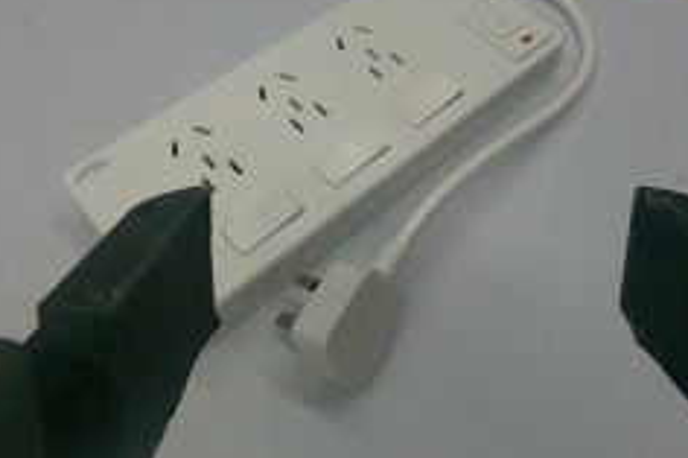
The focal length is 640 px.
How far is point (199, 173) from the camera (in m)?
0.247
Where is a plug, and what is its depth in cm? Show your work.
Location: (342, 331)
Edge pixels: (315, 368), (369, 268)
Apparent size = sqrt((369 - 315)^2 + (368 - 268)^2) = 114 px
Actual size ≈ 3.8 cm
Depth = focal length * actual size / apparent size = 640 * 3.8 / 114 = 21.3 cm
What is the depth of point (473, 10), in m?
0.296
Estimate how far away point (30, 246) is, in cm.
25.7
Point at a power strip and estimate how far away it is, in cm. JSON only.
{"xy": [316, 132], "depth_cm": 25.8}
